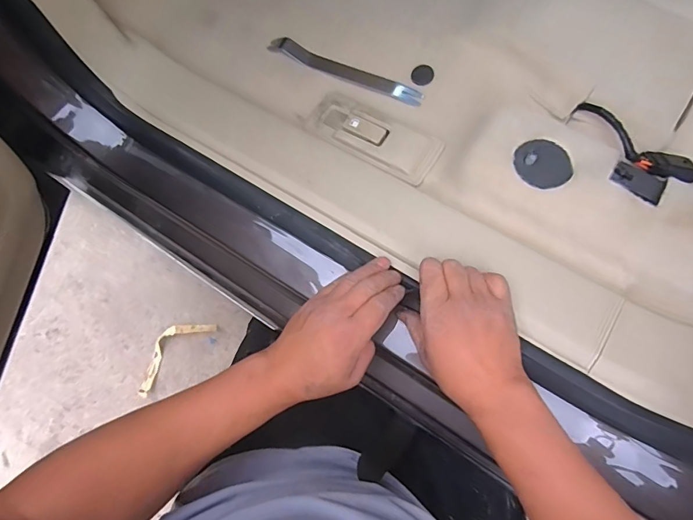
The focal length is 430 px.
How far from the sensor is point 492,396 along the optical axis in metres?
0.374

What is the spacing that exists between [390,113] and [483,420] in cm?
37.9

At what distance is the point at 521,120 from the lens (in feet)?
1.619

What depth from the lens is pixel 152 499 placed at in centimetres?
36.7

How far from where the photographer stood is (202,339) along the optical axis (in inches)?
34.72

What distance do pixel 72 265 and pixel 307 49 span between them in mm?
714

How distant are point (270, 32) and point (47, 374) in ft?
2.581

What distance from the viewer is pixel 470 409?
379 mm

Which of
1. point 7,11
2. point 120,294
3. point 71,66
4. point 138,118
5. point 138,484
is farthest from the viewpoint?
point 120,294

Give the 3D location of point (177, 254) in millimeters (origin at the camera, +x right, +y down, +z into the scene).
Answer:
(-249, -8, 632)

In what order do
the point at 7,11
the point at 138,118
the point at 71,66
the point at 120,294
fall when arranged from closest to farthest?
the point at 7,11, the point at 71,66, the point at 138,118, the point at 120,294

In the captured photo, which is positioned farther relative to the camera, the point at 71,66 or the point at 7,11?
the point at 71,66

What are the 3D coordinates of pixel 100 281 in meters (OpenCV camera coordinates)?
(-0.532, 0.046, 0.930)

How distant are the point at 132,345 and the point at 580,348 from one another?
821mm

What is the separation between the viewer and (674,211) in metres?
0.455

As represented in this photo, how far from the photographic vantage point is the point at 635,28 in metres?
0.518

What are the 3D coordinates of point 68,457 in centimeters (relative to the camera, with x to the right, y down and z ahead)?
(-22.8, 16.2, 35.2)

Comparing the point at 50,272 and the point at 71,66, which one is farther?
the point at 50,272

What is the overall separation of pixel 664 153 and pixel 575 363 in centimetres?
27.4

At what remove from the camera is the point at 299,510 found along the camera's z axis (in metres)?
0.307

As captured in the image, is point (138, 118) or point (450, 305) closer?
point (450, 305)

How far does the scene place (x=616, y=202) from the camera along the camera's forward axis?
0.450 m

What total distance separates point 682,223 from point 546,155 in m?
0.154
